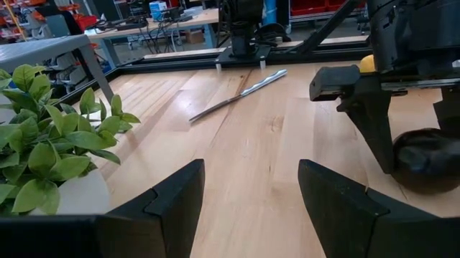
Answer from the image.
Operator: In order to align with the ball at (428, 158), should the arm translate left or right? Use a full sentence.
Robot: The lateral correction needed for the ball at (428, 158) is to the right.
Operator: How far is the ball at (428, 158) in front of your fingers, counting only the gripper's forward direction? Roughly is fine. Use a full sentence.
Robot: In the gripper's forward direction, the gap from the tips to the ball at (428, 158) measures 8 cm.
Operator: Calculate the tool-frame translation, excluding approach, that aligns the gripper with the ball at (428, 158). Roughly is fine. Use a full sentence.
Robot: The gripper should go 15 cm to the right and 3 cm down.
